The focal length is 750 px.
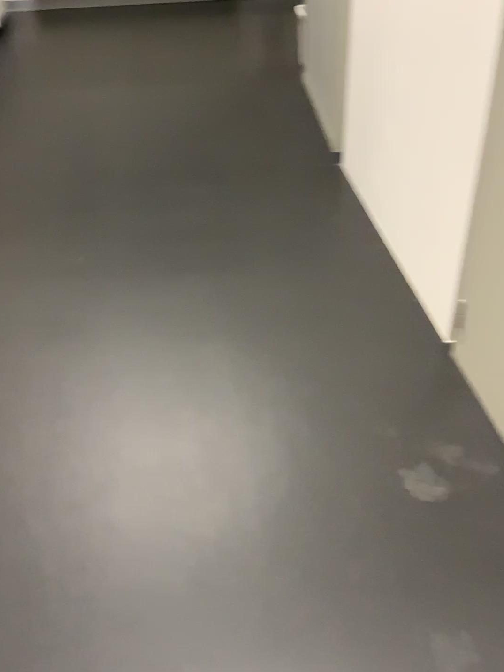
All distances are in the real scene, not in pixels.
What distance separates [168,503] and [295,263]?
43.6 inches

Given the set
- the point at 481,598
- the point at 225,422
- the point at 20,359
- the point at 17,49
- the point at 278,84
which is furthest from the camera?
the point at 17,49

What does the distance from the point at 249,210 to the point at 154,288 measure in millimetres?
620

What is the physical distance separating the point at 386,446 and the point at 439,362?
0.40m

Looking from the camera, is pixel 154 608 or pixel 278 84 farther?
pixel 278 84

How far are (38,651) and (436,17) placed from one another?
1922 mm

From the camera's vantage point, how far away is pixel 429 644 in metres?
1.47

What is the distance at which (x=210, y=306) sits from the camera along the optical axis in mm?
2409

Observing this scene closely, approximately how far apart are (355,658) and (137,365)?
1.04 m

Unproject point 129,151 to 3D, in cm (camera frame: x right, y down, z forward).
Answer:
(-56, -85, 342)

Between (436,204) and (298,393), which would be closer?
(298,393)

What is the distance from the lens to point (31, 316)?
2389mm

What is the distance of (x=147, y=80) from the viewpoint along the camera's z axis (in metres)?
4.21

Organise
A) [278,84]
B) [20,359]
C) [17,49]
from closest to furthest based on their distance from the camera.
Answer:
[20,359] < [278,84] < [17,49]

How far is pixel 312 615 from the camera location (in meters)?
1.53

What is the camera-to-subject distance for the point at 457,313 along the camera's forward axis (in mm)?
2234

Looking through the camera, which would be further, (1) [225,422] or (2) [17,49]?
(2) [17,49]

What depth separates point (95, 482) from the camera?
1.82 m

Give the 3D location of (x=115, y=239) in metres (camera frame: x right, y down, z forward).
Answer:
(-0.50, -0.36, 2.78)

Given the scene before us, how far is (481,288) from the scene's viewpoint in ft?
6.60

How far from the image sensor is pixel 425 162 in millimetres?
2362

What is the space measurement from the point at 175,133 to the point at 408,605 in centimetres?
262

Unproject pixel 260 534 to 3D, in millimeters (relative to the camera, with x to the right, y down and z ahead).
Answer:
(18, 439, 1687)
